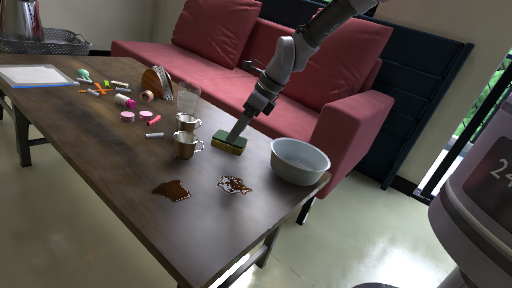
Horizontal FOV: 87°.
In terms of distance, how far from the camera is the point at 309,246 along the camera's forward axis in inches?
45.14

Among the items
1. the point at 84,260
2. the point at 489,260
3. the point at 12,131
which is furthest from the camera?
the point at 12,131

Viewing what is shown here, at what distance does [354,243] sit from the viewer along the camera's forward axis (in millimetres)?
1240

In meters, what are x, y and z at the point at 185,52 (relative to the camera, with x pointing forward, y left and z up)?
(1.931, 0.506, 0.657)

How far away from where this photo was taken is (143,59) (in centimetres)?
157.1

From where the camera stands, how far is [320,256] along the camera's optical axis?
1.11 metres

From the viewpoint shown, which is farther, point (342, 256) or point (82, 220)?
point (342, 256)

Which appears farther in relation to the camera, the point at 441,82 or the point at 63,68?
the point at 441,82

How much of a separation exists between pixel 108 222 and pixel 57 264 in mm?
199

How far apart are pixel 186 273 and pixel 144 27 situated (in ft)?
9.18

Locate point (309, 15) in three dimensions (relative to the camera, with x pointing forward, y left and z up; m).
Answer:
(1.796, -0.357, 0.858)

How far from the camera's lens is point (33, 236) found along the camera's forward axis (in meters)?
0.86

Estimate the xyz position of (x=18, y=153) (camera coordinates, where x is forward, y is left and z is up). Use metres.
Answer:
(1.155, 1.020, -0.041)

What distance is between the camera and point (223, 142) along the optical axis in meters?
0.77

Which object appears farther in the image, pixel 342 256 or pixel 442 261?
pixel 442 261

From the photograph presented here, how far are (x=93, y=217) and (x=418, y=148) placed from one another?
178.3 centimetres

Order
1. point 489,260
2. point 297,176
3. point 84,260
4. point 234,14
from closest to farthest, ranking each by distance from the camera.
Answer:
point 489,260 → point 297,176 → point 84,260 → point 234,14

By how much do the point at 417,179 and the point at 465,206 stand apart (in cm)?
155.5

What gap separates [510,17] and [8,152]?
7.934 feet

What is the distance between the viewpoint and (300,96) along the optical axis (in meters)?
1.51

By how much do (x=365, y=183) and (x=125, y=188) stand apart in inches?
62.79

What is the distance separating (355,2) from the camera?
1.663 ft

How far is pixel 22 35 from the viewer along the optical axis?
106.9cm
